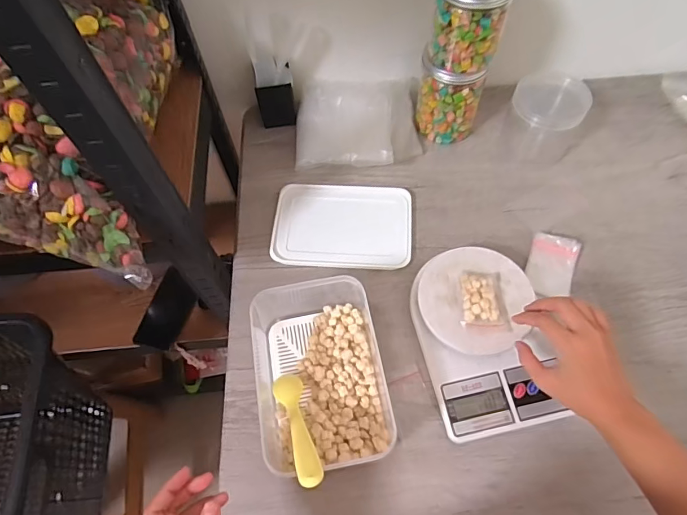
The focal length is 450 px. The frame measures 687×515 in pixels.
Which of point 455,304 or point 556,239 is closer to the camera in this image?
point 455,304

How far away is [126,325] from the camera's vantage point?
1.00m

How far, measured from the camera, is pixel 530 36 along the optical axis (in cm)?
70.1

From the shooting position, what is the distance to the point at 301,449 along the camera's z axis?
40.8cm

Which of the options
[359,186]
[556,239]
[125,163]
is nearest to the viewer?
[125,163]

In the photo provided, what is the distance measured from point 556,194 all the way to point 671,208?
0.500ft

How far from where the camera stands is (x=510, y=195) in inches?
25.14

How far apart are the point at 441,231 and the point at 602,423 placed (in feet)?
0.99

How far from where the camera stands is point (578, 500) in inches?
18.22

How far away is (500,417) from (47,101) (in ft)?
1.67

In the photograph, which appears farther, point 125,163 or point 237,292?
point 237,292

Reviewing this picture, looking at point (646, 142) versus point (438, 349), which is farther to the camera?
point (646, 142)

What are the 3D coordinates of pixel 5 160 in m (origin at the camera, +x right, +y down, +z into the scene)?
(-0.298, -0.086, 0.397)

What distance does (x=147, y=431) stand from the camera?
112.5 cm

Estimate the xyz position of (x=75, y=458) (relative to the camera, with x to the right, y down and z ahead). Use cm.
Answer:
(-37.1, 27.8, 62.6)

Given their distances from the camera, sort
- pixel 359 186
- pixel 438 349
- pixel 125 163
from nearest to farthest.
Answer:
pixel 125 163
pixel 438 349
pixel 359 186

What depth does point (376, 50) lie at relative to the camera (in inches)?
26.26

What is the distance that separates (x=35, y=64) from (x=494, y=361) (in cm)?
49.5

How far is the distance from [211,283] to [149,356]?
650 millimetres

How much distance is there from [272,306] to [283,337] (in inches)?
1.62

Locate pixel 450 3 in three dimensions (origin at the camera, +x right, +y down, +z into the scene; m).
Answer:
(0.123, -0.292, 0.516)

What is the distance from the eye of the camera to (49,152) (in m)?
0.41

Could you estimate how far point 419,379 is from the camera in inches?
20.49
